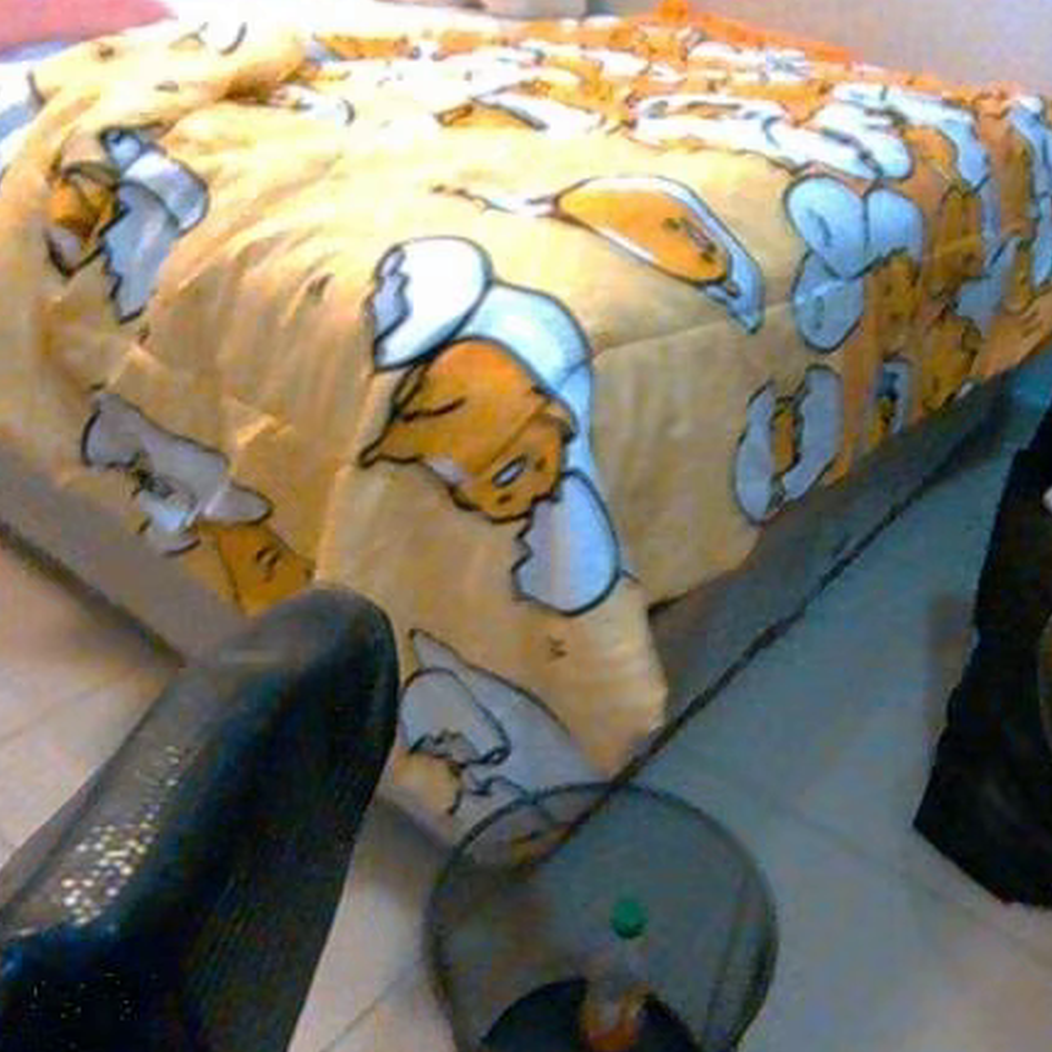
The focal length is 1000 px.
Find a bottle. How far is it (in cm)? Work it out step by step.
Location: (617, 989)
Edge pixels: (588, 972), (648, 984)
Size in pixels = √((648 − 588)² + (984 − 972)²) = 61 px
True size ≈ 5.1 cm
Distance from the camera = focal length × true size / size in pixels = 1000 × 5.1 / 61 = 83.6 cm
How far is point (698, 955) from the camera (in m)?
0.80
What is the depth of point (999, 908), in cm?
95.7
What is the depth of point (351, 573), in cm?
73.5
